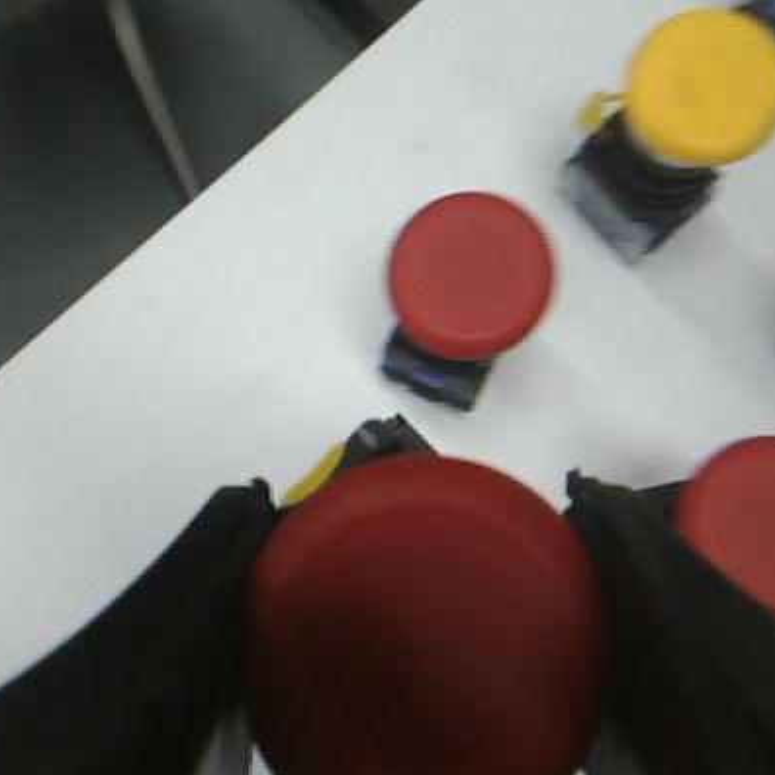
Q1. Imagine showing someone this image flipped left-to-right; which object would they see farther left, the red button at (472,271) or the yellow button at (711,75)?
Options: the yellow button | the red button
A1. the yellow button

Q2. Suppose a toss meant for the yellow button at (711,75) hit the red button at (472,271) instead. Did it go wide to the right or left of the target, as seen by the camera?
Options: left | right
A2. left

